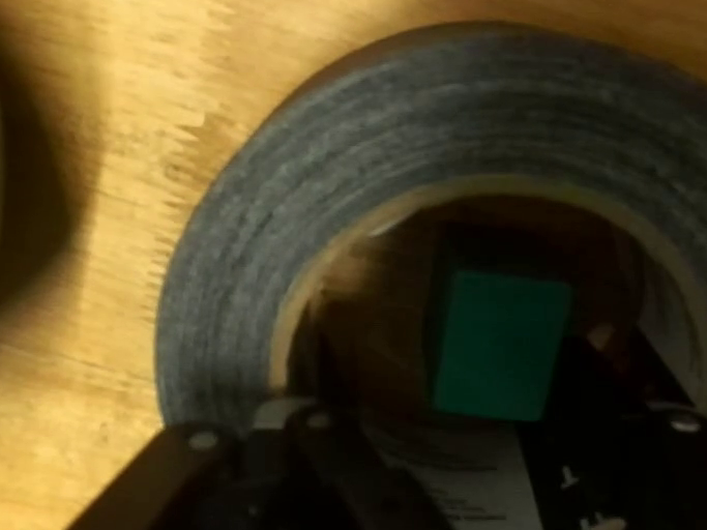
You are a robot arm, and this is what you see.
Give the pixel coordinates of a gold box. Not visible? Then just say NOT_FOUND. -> NOT_FOUND
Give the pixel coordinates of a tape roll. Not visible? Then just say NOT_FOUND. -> (505,109)
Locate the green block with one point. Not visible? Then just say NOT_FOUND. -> (503,346)
